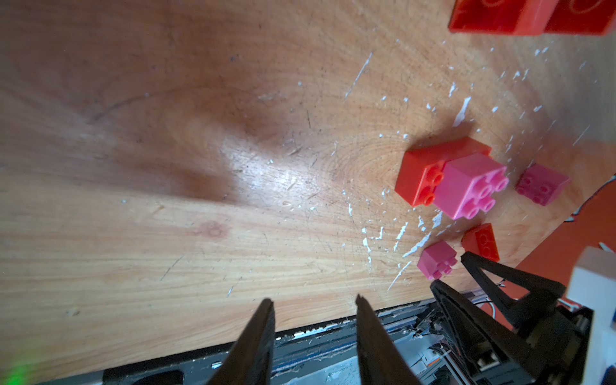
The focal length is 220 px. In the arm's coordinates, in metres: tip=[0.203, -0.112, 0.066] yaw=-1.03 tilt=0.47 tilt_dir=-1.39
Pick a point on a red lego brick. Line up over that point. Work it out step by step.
Red lego brick: at (420, 177)
Going straight down, the gripper lands at: (276, 227)
Gap right in the picture: about 0.090 m
Gap up in the picture: about 0.021 m
Picture right, in the arm's axes = (cos(yaw), sin(yaw)) = (cos(-1.03), sin(-1.03)) = (0.515, -0.857)
Picture up, in the arm's axes = (-sin(yaw), cos(yaw)) = (0.857, 0.515)
Move = gap right * picture right + gap up * picture up = 0.090 * (0.515, -0.857) + 0.021 * (0.857, 0.515) = (0.064, -0.066) m
New position = tip + move = (0.203, -0.112) + (0.064, -0.066) = (0.267, -0.178) m
Distance to move = sqrt(0.064^2 + (-0.066)^2) = 0.092 m
Lined up before moving (within 0.02 m)? 0.092 >= 0.02, so no
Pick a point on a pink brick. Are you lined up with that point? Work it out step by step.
Pink brick: at (473, 174)
Going straight down, the gripper lands at: (276, 227)
Gap right in the picture: about 0.110 m
Gap up in the picture: about 0.027 m
Picture right, in the arm's axes = (cos(yaw), sin(yaw)) = (cos(-1.03), sin(-1.03)) = (0.515, -0.857)
Picture up, in the arm's axes = (-sin(yaw), cos(yaw)) = (0.857, 0.515)
Move = gap right * picture right + gap up * picture up = 0.110 * (0.515, -0.857) + 0.027 * (0.857, 0.515) = (0.080, -0.080) m
New position = tip + move = (0.203, -0.112) + (0.080, -0.080) = (0.283, -0.192) m
Distance to move = sqrt(0.080^2 + (-0.080)^2) = 0.113 m
Lined up (within 0.02 m)? 0.113 >= 0.02, so no
